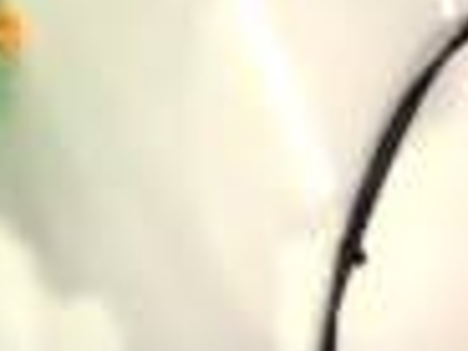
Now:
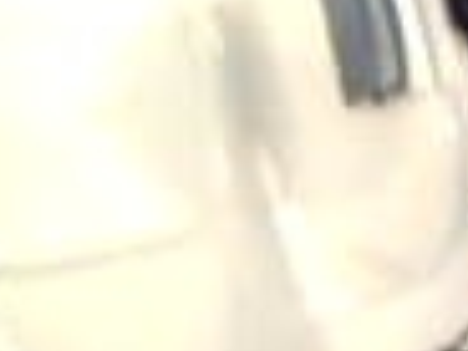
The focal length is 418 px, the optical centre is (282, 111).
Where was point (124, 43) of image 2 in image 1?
out of view
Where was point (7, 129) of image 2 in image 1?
out of view
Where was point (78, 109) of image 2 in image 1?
out of view
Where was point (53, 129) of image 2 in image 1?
out of view
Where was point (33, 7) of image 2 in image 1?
out of view
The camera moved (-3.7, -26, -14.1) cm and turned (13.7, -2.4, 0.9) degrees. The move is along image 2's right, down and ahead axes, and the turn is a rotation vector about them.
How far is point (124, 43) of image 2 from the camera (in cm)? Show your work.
Same point in image 1: out of view, so can't triangulate
Depth by eye ≈ 26.8 cm
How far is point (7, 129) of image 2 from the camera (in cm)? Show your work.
Same point in image 1: out of view, so can't triangulate
Depth by eye ≈ 23.5 cm
